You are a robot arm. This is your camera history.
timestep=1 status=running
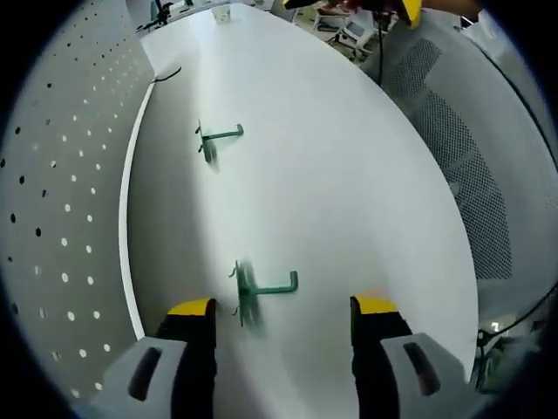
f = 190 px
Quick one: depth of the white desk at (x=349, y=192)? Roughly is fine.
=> The scene depth at the white desk at (x=349, y=192) is 6 inches.
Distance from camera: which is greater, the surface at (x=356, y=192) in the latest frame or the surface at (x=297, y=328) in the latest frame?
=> Between the surface at (x=356, y=192) in the latest frame and the surface at (x=297, y=328) in the latest frame, the one lying at greater depth is the surface at (x=356, y=192) in the latest frame.
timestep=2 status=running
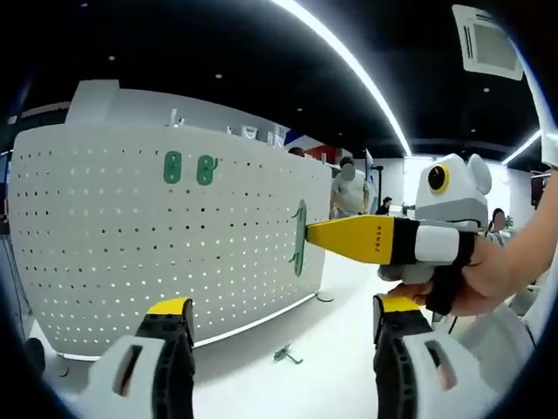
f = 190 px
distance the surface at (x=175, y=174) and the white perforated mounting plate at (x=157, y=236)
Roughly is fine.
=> The actual distance between the surface at (x=175, y=174) and the white perforated mounting plate at (x=157, y=236) is close to 4 inches.
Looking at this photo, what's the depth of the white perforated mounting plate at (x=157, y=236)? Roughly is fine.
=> The z-distance from the camera to the white perforated mounting plate at (x=157, y=236) is 8 inches.
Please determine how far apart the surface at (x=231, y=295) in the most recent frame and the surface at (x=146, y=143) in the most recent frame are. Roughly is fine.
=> The distance separating the surface at (x=231, y=295) in the most recent frame and the surface at (x=146, y=143) in the most recent frame is roughly 11 inches.
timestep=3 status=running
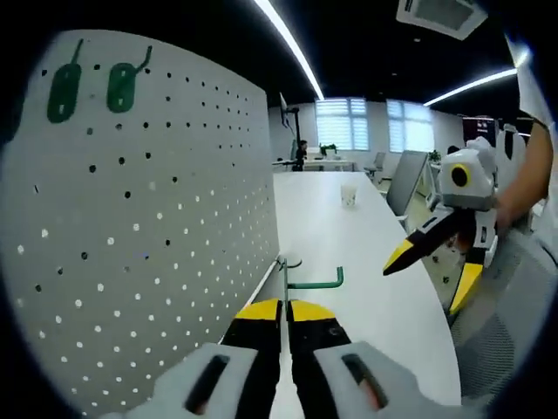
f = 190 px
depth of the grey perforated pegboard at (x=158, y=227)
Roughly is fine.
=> Measured from the camera, the grey perforated pegboard at (x=158, y=227) is 5 inches away.
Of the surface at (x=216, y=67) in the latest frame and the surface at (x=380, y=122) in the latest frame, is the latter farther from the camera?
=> yep
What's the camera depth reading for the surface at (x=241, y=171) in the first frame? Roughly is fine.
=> The scene depth at the surface at (x=241, y=171) in the first frame is 6 inches.
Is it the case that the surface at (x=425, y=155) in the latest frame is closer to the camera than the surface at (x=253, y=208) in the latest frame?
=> nope
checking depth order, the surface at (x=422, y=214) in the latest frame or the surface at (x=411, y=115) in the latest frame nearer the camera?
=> Comparing the surface at (x=422, y=214) in the latest frame and the surface at (x=411, y=115) in the latest frame, the smaller distance from the camera belongs to the surface at (x=422, y=214) in the latest frame.
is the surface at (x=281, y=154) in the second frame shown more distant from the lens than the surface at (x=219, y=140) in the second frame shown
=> yep
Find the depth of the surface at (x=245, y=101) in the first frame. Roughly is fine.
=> From the lens, the surface at (x=245, y=101) in the first frame is about 7 inches away.
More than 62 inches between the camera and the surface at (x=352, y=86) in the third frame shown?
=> yep
